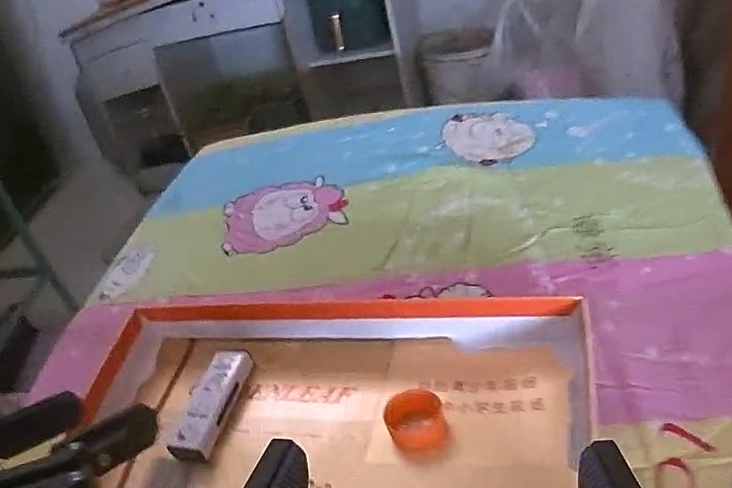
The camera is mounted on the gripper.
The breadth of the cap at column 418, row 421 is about 3.1 cm.
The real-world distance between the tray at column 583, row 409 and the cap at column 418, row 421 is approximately 8.4 cm.
